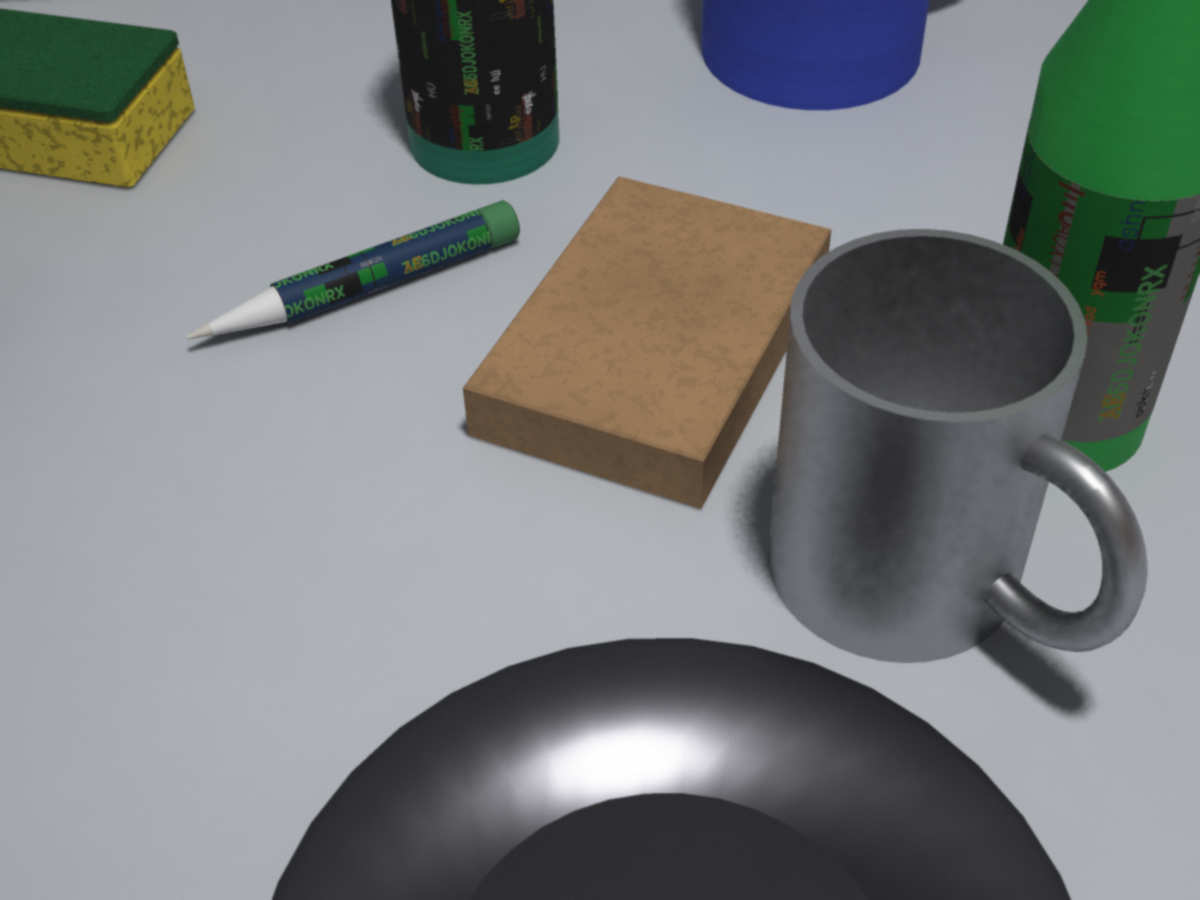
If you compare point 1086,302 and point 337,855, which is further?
point 1086,302

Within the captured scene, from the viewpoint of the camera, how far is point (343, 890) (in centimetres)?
35.1

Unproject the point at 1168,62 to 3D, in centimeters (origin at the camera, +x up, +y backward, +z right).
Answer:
(9.2, -36.1, 13.5)

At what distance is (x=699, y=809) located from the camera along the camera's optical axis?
1.225ft

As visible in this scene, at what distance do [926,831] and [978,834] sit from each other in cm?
1.2

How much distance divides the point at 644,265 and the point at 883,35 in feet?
0.514

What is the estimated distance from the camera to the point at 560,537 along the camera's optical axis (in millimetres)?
441

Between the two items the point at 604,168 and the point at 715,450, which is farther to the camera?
the point at 604,168

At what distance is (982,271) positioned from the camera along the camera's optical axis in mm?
391

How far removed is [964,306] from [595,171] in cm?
20.3

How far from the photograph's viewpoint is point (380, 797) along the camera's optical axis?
36.7 centimetres

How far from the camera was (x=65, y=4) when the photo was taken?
659mm

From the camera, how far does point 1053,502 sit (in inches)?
17.59

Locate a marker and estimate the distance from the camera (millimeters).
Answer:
(371, 270), 509 millimeters

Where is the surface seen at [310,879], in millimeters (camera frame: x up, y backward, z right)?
(-100, -352, -67)

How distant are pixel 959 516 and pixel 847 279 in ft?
0.229

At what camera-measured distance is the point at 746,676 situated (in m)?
0.390

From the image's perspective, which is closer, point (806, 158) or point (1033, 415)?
point (1033, 415)
